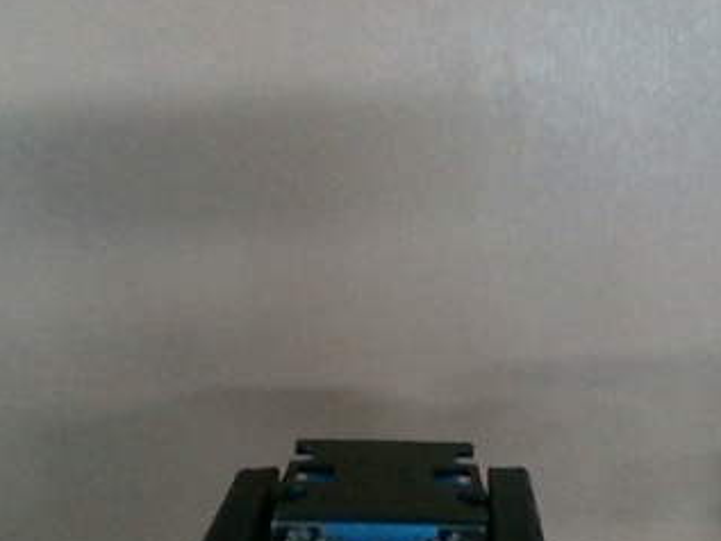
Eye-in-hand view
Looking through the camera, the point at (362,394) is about 0.212 m away.
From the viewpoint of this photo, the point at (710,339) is 0.204 m away.
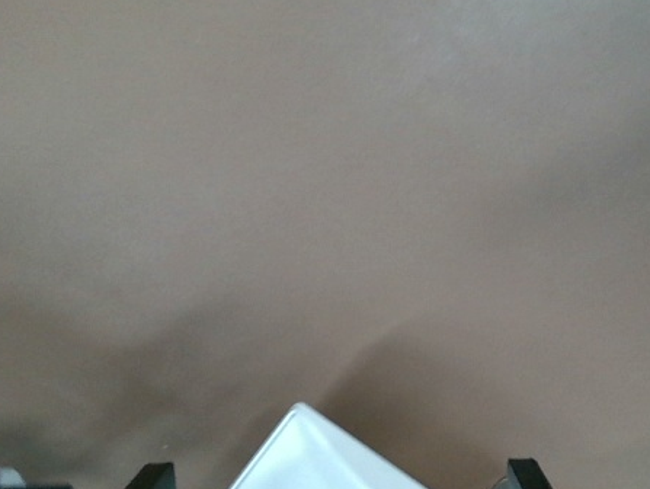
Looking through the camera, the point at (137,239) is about 0.399 m away.
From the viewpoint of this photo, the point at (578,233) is 0.374 m away.
